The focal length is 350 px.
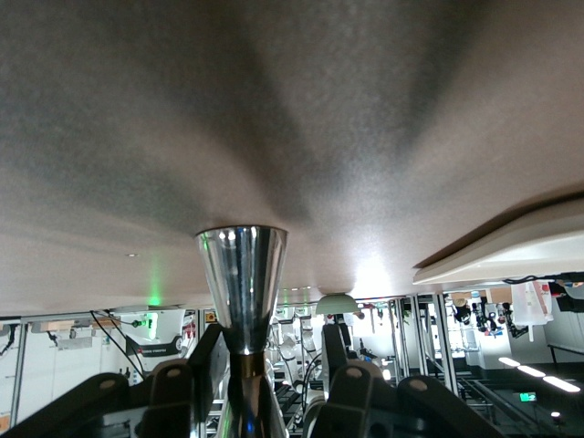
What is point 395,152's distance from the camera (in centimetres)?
7.9

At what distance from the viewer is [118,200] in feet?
0.318

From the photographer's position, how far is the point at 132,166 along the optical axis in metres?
0.076

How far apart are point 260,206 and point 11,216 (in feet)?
0.243

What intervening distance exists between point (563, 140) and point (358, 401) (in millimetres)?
83

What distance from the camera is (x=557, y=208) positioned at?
0.128 m

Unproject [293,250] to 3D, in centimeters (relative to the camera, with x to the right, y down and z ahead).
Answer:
(-0.1, 1.5, 19.5)

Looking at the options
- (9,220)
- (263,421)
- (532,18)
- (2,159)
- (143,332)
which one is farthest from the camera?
(143,332)

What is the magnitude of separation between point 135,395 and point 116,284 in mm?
233

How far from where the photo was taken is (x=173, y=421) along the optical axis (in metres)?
0.086

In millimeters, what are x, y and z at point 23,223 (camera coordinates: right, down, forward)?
(-86, 0, 111)

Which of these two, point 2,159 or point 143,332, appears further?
point 143,332

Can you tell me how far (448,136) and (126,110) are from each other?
0.061 meters

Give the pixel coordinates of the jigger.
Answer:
(242, 275)

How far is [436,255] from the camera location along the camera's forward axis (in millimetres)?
267

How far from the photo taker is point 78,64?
0.046 metres

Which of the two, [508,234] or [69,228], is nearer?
[69,228]

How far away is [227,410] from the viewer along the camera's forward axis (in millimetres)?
138
